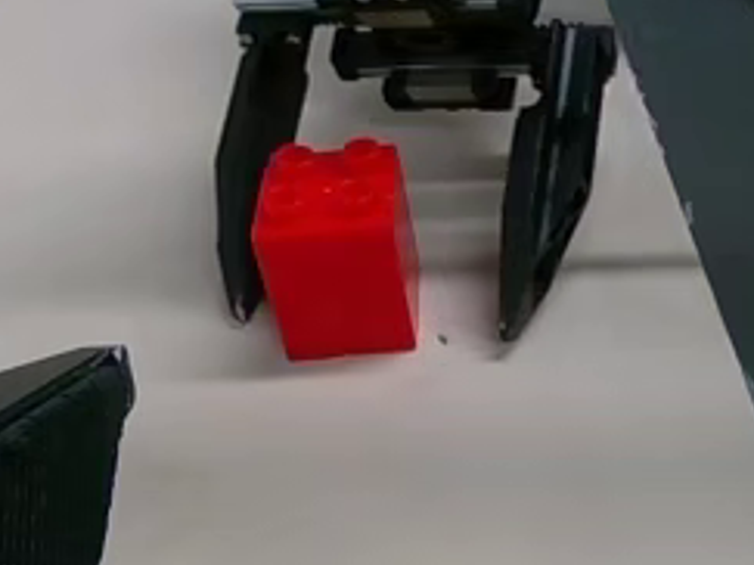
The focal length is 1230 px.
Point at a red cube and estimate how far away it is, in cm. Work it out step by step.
Location: (330, 231)
Endpoints: (326, 152), (344, 353)
Apparent span = √((344 − 326)² + (353 − 152)²) = 202 px
True span ≈ 4.6 cm
Depth = focal length × true span ÷ apparent span = 1230 × 4.6 ÷ 202 = 28.0 cm
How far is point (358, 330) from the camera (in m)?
0.278
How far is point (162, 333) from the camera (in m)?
0.296
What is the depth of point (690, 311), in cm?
27.9
